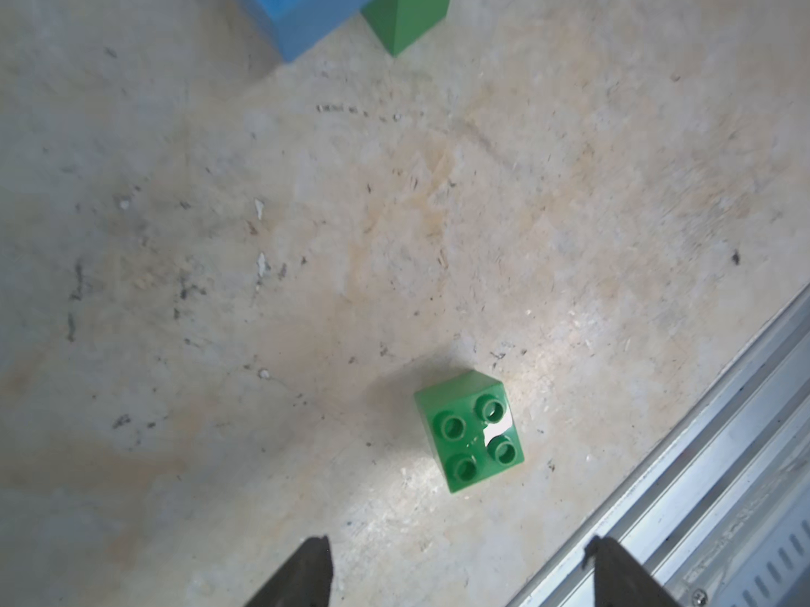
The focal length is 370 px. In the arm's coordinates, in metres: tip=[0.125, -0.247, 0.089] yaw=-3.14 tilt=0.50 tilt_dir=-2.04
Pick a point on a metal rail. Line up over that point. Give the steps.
Metal rail: at (766, 447)
Spot straight below the gripper: (407, 450)
Error right in the image ~ 0.212 m
Error up in the image ~ -0.014 m
Image right, in the arm's axes = (cos(yaw), sin(yaw)) = (cos(-3.14), sin(-3.14)) = (-1.000, -0.002)
Image up, in the arm's axes = (-sin(yaw), cos(yaw)) = (0.002, -1.000)
Move = error right * image right + error up * image up = 0.212 * (-1.000, -0.002) + (-0.014) * (0.002, -1.000) = (-0.212, 0.014) m
Target = tip + move = (0.125, -0.247) + (-0.212, 0.014) = (-0.087, -0.233) m
Length of the move = sqrt((-0.212)**2 + 0.014**2) = 0.212 m
Lined up before moving (within 0.02 m)? 0.212 >= 0.02, so no
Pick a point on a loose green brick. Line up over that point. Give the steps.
Loose green brick: at (469, 433)
Spot straight below the gripper: (407, 450)
Error right in the image ~ 0.017 m
Error up in the image ~ 0.016 m
Image right, in the arm's axes = (cos(yaw), sin(yaw)) = (cos(-3.14), sin(-3.14)) = (-1.000, -0.002)
Image up, in the arm's axes = (-sin(yaw), cos(yaw)) = (0.002, -1.000)
Move = error right * image right + error up * image up = 0.017 * (-1.000, -0.002) + 0.016 * (0.002, -1.000) = (-0.017, -0.016) m
Target = tip + move = (0.125, -0.247) + (-0.017, -0.016) = (0.108, -0.263) m
Length of the move = sqrt((-0.017)**2 + (-0.016)**2) = 0.023 m
Lined up before moving (within 0.02 m)? 0.023 >= 0.02, so no
